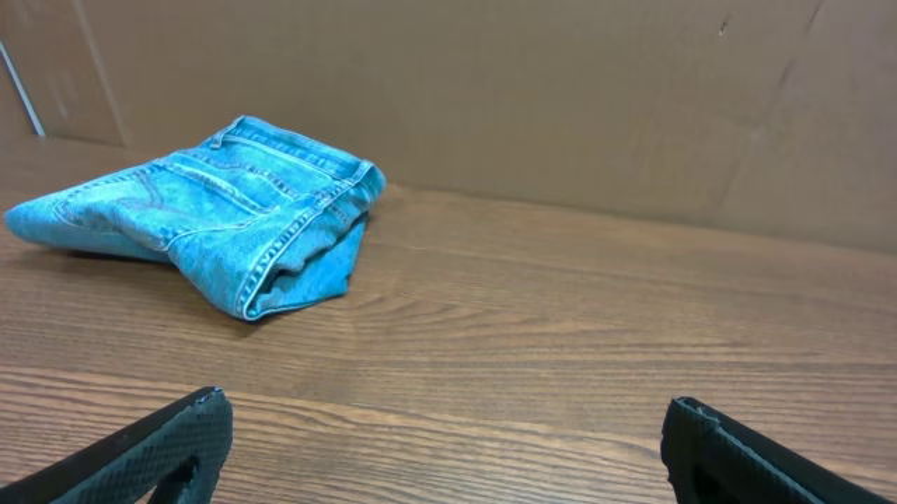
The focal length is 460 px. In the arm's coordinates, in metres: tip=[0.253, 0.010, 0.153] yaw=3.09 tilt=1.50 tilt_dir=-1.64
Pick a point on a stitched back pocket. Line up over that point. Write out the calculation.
Stitched back pocket: at (160, 202)
Going straight down, the gripper lands: below the image
Gap right in the image: about -0.223 m
Gap up in the image: about 0.276 m
Image right, in the arm's axes = (cos(yaw), sin(yaw)) = (cos(3.09), sin(3.09)) = (-0.999, 0.052)
Image up, in the arm's axes = (-sin(yaw), cos(yaw)) = (-0.052, -0.999)
Move = gap right * image right + gap up * image up = -0.223 * (-0.999, 0.052) + 0.276 * (-0.052, -0.999) = (0.208, -0.287) m
Goal = tip + move = (0.253, 0.010) + (0.208, -0.287) = (0.461, -0.277) m
Distance to move = sqrt(0.208^2 + (-0.287)^2) = 0.354 m
Lined up before moving (within 0.02 m)? 0.354 >= 0.02, so no
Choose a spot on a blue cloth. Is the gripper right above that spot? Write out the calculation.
Blue cloth: at (244, 209)
Going straight down, the gripper lands: below the image
Gap right in the image: about -0.165 m
Gap up in the image: about 0.299 m
Image right, in the arm's axes = (cos(yaw), sin(yaw)) = (cos(3.09), sin(3.09)) = (-0.999, 0.052)
Image up, in the arm's axes = (-sin(yaw), cos(yaw)) = (-0.052, -0.999)
Move = gap right * image right + gap up * image up = -0.165 * (-0.999, 0.052) + 0.299 * (-0.052, -0.999) = (0.149, -0.307) m
Goal = tip + move = (0.253, 0.010) + (0.149, -0.307) = (0.402, -0.297) m
Distance to move = sqrt(0.149^2 + (-0.307)^2) = 0.341 m
Lined up (within 0.02 m)? 0.341 >= 0.02, so no
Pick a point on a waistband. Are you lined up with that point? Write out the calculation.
Waistband: at (338, 163)
Going straight down, the gripper lands: below the image
Gap right in the image: about -0.102 m
Gap up in the image: about 0.393 m
Image right, in the arm's axes = (cos(yaw), sin(yaw)) = (cos(3.09), sin(3.09)) = (-0.999, 0.052)
Image up, in the arm's axes = (-sin(yaw), cos(yaw)) = (-0.052, -0.999)
Move = gap right * image right + gap up * image up = -0.102 * (-0.999, 0.052) + 0.393 * (-0.052, -0.999) = (0.081, -0.398) m
Goal = tip + move = (0.253, 0.010) + (0.081, -0.398) = (0.334, -0.388) m
Distance to move = sqrt(0.081^2 + (-0.398)^2) = 0.406 m
Lined up (within 0.02 m)? 0.406 >= 0.02, so no
